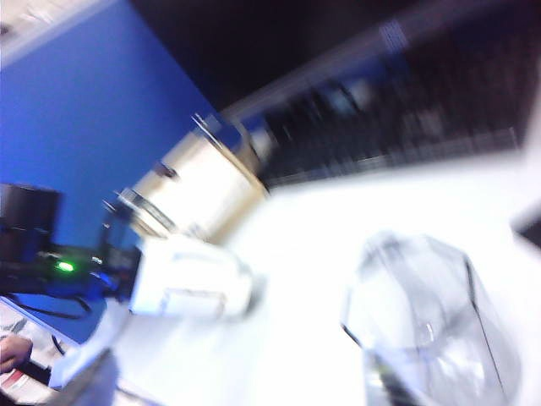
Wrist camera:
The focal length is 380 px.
[request] From where this photo was taken, how far away is the spot at [466, 346]? Answer in metres. A rough figure will do.
[reply] Roughly 0.28 metres
[request] Which lies at the greater depth: the spot at [310, 79] or the spot at [167, 313]?
[reply] The spot at [310, 79]
[request] How far from the camera would you say the spot at [126, 71] is? Answer in metres. A rough figure will do.
[reply] Roughly 0.80 metres
[request] What depth would a depth sensor at the camera report for the spot at [351, 384]? Answer in metres. A rough figure will do.
[reply] Roughly 0.31 metres
[request] Depth estimate for the spot at [462, 175], please. Answer in metres. A rough figure will do.
[reply] Roughly 0.41 metres
[request] distance from camera to the spot at [338, 56]? Answer in metres. A rough figure will do.
[reply] Roughly 0.50 metres
[request] Calculate the distance from the spot at [126, 71] to the spot at [310, 79]. Answer in metres. A rough figure will do.
[reply] Roughly 0.45 metres
